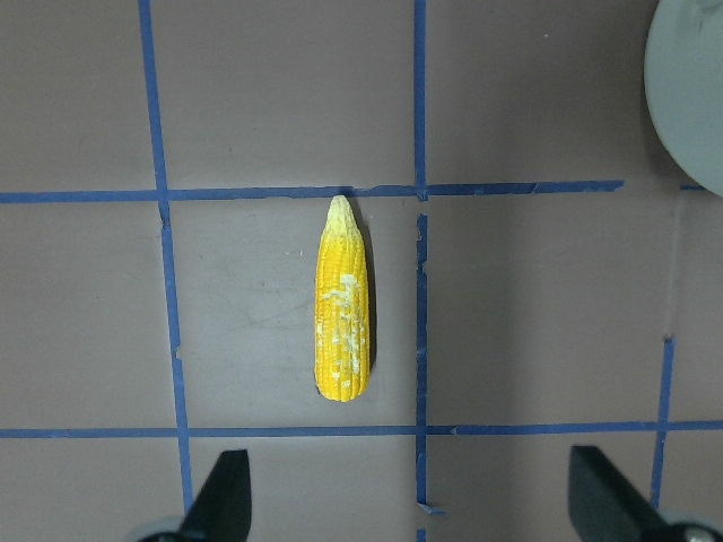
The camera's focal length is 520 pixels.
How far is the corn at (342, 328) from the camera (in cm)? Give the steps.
Real size ≈ 18.7 cm
Opposite edges: (342, 195), (342, 401)
Apparent size = 401 − 195 = 206 px
Distance = focal length × real size / apparent size = 520 × 18.7 / 206 = 47.2 cm
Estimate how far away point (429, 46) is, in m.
0.456
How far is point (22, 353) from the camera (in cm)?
51.6
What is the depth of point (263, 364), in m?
0.515
